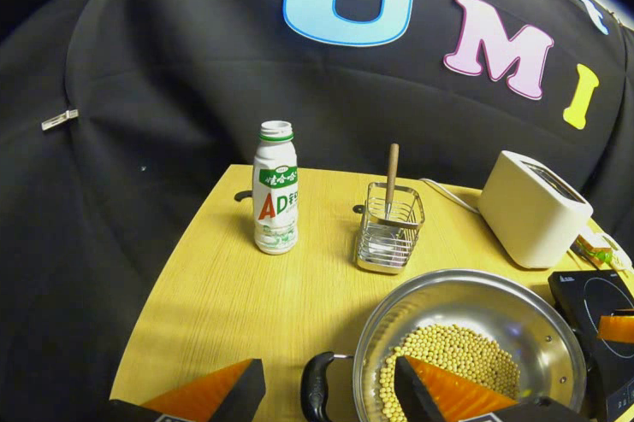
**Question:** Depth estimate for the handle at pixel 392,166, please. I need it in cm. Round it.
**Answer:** Depth: 38 cm.

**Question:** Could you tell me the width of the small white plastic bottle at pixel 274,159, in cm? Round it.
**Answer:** Roughly 5 cm.

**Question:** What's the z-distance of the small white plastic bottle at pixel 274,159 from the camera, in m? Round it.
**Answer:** The depth is 0.30 m.

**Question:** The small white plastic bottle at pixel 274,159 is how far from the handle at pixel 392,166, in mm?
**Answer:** Just about 179 mm.

